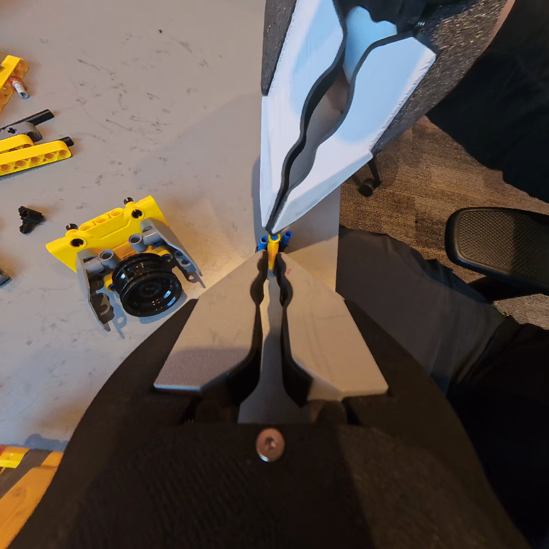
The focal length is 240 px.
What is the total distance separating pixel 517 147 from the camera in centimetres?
21.2

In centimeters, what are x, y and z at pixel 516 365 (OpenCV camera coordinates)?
(25.5, 9.6, 25.3)

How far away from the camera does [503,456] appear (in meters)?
0.204

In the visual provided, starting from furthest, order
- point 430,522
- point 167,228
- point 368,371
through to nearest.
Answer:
point 167,228, point 368,371, point 430,522

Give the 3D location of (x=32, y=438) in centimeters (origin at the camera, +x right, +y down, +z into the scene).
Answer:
(-12.4, 8.4, 12.1)

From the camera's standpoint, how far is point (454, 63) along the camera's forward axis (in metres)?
0.097

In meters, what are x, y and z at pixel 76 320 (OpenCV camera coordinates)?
(-0.116, 0.027, 0.139)

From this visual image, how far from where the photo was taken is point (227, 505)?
0.041 m

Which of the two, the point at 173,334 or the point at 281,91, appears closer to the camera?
the point at 173,334

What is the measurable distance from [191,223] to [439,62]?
0.495 ft

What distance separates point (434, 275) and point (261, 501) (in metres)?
0.340

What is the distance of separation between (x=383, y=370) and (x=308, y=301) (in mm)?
35

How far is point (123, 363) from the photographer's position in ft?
0.229

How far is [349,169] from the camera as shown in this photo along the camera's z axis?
0.119 metres

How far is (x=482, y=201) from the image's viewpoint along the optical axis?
1.141 meters

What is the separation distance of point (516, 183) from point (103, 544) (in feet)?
1.197

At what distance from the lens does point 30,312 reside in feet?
0.448

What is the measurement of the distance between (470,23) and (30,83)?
0.269 m

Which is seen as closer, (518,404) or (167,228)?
(167,228)

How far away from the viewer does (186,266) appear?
0.137 meters

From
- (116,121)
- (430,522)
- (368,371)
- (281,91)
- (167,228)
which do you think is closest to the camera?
(430,522)

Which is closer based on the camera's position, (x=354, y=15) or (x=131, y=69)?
(x=354, y=15)

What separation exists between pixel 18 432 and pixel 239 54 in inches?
12.25
